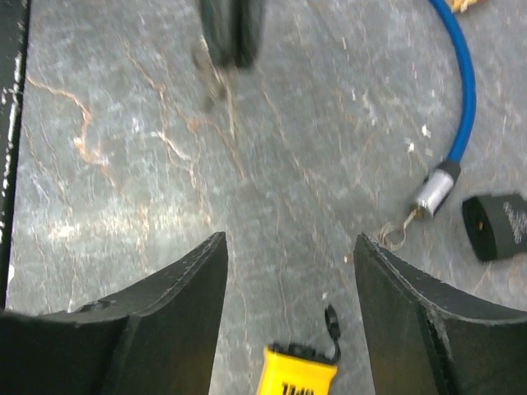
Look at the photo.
If the black lock located at column 503, row 234 stays perfectly still, does the gripper have to move to the right to line up with it? True or false?
=> True.
In image coordinates, must the yellow lock located at column 300, row 370 move up or down to reach the black lock located at column 503, row 234?
=> Up.
To reach the black lock located at column 503, row 234, does the yellow lock located at column 300, row 370 need to go left or right, judging by the image?
=> Right.
Would the gripper fingertips overshoot the black lock located at column 503, row 234 given a forward move of 10 cm? True or false?
=> True.
